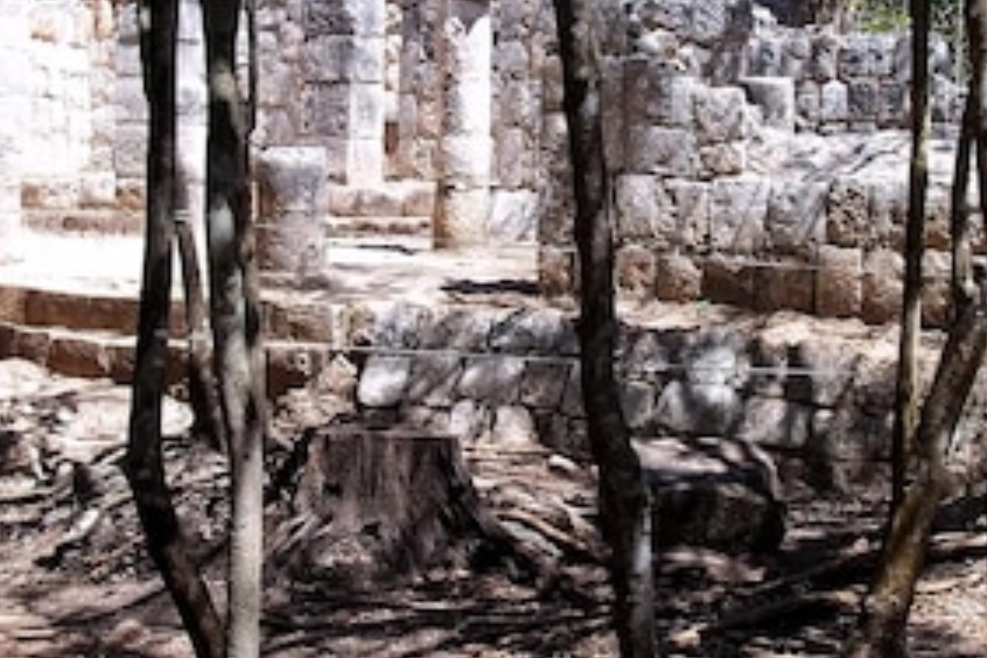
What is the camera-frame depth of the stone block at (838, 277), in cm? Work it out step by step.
Opposite edges: (837, 246), (837, 318)
True size parallel to the image plane ≈ 33.9 cm
Apparent size = 318 − 246 = 72 px
Focal length ≈ 1770 px
Distance from the camera = focal length × true size / apparent size = 1770 × 33.9 / 72 = 833.4 cm
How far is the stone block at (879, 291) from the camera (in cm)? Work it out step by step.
Opposite edges: (884, 248), (879, 325)
True size parallel to the image plane ≈ 35.7 cm
Apparent size = √((884 − 879)² + (325 − 248)²) = 77 px
Distance from the camera = focal length × true size / apparent size = 1770 × 35.7 / 77 = 820.6 cm
